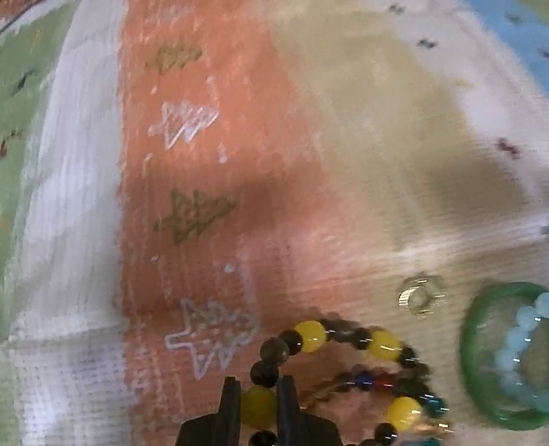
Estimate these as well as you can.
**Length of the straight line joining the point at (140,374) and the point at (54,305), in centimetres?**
6.2

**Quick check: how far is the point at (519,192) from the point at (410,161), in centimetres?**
6.7

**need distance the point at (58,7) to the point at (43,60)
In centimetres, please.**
12.5

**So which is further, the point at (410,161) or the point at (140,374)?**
point at (410,161)

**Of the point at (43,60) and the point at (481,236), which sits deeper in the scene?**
point at (43,60)

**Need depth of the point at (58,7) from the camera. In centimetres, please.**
34.3

